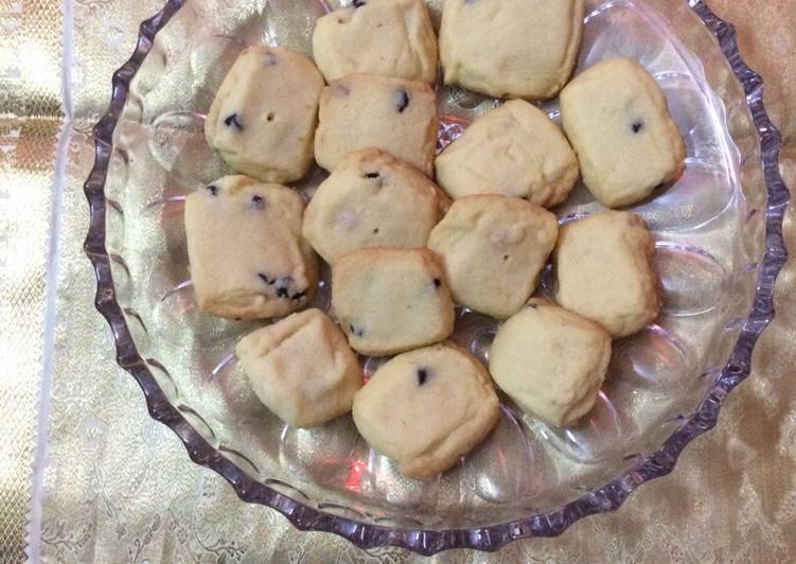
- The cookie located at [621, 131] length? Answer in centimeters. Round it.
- 6cm
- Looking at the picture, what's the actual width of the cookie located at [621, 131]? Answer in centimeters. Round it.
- 4cm
